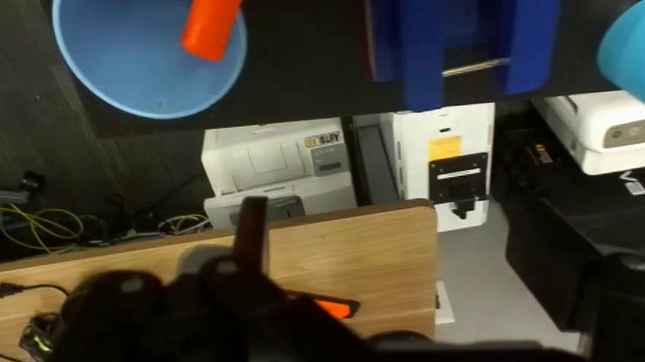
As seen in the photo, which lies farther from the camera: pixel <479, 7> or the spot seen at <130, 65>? pixel <479, 7>
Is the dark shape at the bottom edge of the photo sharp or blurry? Blurry
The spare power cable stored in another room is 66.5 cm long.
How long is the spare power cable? 66.5 cm
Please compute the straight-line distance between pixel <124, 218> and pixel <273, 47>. 120.0 cm
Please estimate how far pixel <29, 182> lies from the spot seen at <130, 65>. 125.8 cm
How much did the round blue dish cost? The photo can't show what the dish cost, so I can't tell.
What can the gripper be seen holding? Nothing that can be seen
